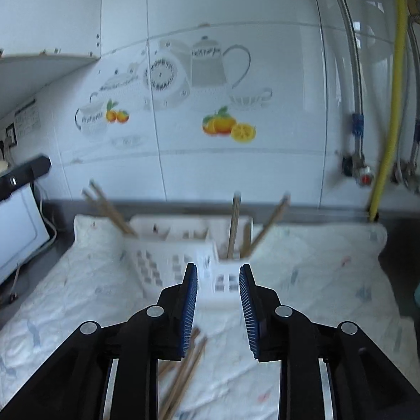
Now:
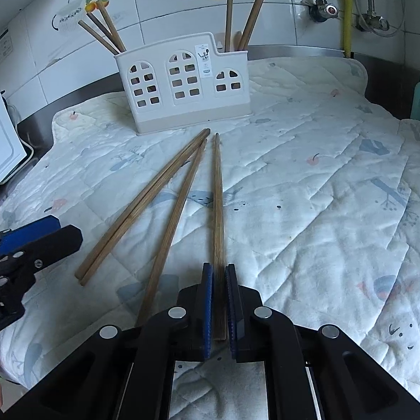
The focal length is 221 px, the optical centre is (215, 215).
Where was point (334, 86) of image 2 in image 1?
[347, 252]
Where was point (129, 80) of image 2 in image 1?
[136, 261]
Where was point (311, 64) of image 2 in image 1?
[328, 233]
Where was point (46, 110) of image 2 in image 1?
[69, 205]
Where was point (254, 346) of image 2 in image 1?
on the gripper
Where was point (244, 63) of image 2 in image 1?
hidden
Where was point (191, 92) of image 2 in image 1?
hidden
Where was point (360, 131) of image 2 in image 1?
hidden
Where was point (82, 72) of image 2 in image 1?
[103, 185]
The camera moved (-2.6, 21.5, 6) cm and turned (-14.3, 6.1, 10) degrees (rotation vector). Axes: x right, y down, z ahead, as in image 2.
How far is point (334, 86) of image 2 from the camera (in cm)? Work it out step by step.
In image 1: (347, 252)
Lens distortion: too large to triangulate
Depth: about 37.3 cm
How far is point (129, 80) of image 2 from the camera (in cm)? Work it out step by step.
In image 1: (136, 261)
Lens distortion: too large to triangulate
Depth: about 26.6 cm
